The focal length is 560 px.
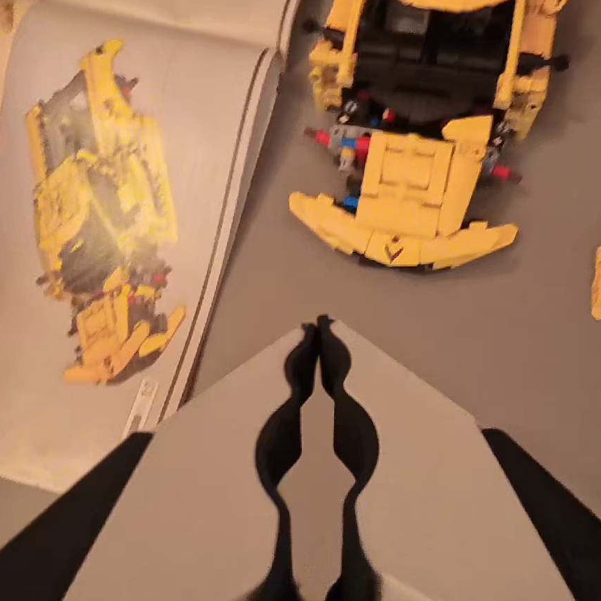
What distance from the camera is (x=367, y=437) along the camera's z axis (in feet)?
0.313

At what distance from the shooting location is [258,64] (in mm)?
325

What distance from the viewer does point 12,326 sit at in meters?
0.322

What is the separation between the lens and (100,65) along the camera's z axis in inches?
13.17

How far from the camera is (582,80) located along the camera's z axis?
0.334 meters

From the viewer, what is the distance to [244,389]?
0.105 m

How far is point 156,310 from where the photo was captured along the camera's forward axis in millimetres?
316
